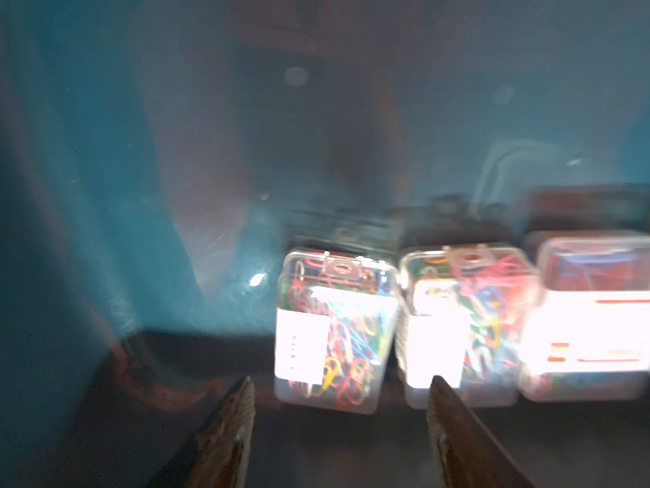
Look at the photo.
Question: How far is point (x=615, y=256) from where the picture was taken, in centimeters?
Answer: 9.7 cm

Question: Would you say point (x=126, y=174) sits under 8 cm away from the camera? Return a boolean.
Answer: false

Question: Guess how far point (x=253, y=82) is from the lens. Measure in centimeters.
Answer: 10.9 cm

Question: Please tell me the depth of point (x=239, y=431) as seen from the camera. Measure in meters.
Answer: 0.086 m

